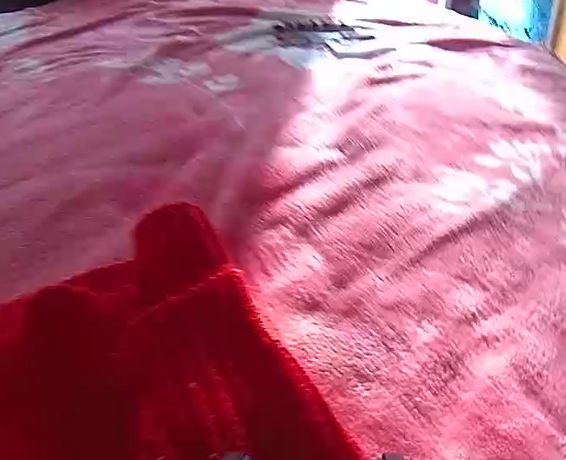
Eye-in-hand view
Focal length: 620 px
1. If I'm looking through this camera, how far away is the pink blanket near (477,256) (millimetres)? Format: JSON
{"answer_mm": 319}
2. Which of these two is further from the camera: the spot at (189,273), the spot at (110,204)? Format: JSON
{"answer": "spot at (110,204)"}
3. Looking at this photo, what's the depth of the spot at (62,424) (millimetres)? Format: JSON
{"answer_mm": 212}
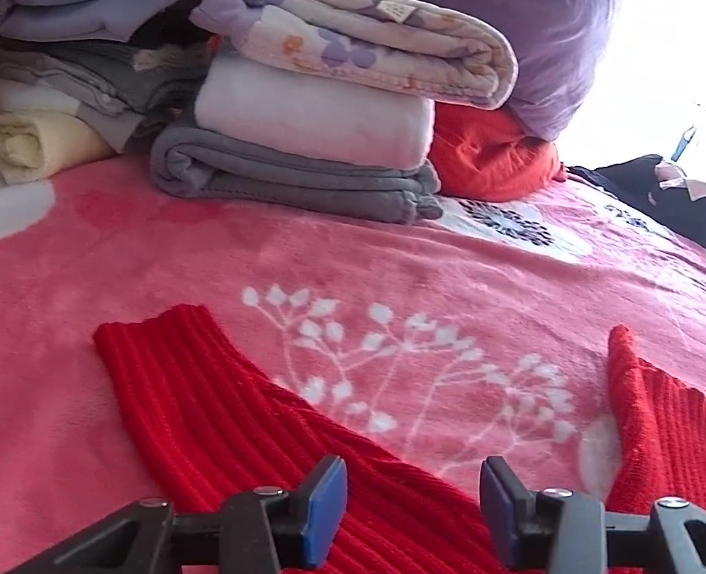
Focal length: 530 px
4. If I'm looking through this camera, how far away is the pink floral blanket near (23,386) (millimetres)? Format: JSON
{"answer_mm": 194}
5. Which of these two is further from the camera: the spot at (448,438), the spot at (607,145)? Format: JSON
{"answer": "spot at (607,145)"}
6. Looking at this photo, what's the depth of the spot at (704,120) (millimetres)? Format: JSON
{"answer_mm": 2795}
